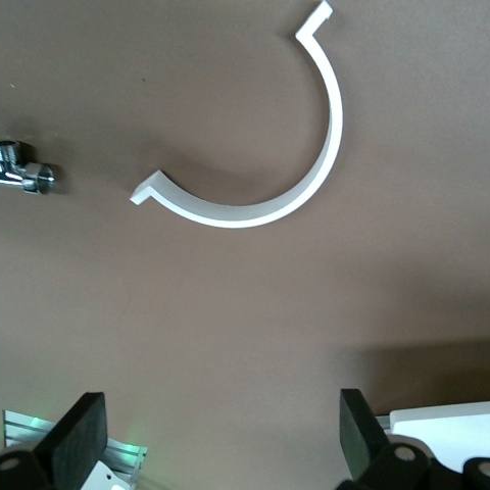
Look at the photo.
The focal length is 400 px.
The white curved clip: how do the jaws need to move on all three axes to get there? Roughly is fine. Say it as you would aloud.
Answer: left by two inches, up by four inches, forward by six inches
